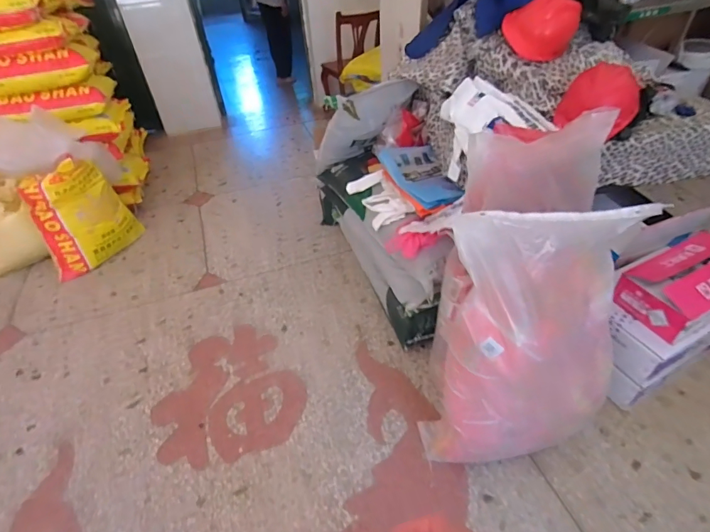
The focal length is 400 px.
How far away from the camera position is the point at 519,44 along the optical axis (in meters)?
1.260

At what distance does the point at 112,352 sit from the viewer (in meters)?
1.562

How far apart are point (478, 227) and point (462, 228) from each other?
3.1 cm

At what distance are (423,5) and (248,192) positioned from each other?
127.6 cm

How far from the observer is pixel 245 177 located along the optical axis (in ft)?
7.803

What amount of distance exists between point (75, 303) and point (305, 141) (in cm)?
169.5

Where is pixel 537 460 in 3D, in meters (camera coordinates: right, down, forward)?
(0.538, 0.574, 1.188)

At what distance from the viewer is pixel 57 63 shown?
1.837 meters

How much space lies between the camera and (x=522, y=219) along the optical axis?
862 millimetres

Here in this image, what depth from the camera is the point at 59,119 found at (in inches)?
71.45

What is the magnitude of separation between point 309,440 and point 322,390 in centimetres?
17.5

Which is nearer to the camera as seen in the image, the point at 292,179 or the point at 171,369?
the point at 171,369

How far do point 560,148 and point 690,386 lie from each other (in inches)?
36.03

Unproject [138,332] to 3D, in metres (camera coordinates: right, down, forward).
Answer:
(-0.875, 0.268, 1.630)

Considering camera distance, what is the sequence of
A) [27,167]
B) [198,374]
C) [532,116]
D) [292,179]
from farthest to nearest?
[292,179] → [27,167] → [198,374] → [532,116]

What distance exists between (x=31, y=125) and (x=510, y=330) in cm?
207.6

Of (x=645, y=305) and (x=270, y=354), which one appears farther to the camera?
(x=270, y=354)

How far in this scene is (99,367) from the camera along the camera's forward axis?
151.4 centimetres

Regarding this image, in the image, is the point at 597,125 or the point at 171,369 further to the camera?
the point at 171,369

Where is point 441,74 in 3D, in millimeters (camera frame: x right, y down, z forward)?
(314, -701, 1475)

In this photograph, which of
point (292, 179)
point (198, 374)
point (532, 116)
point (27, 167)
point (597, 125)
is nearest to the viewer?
point (597, 125)

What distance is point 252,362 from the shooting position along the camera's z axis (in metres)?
1.506

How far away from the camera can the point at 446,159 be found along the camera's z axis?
1465 millimetres
